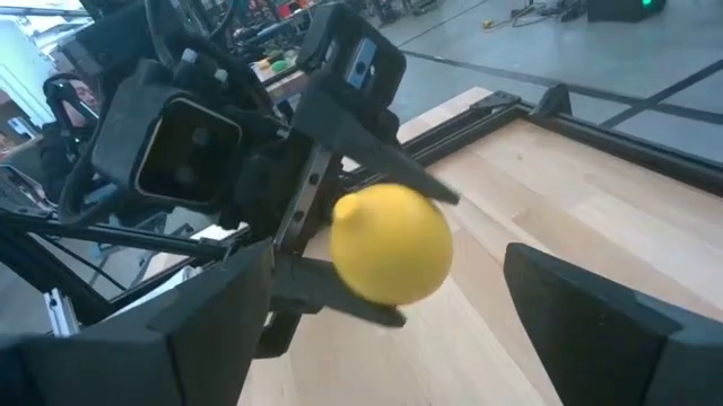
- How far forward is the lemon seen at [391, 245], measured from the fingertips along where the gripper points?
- roughly 1.6 centimetres
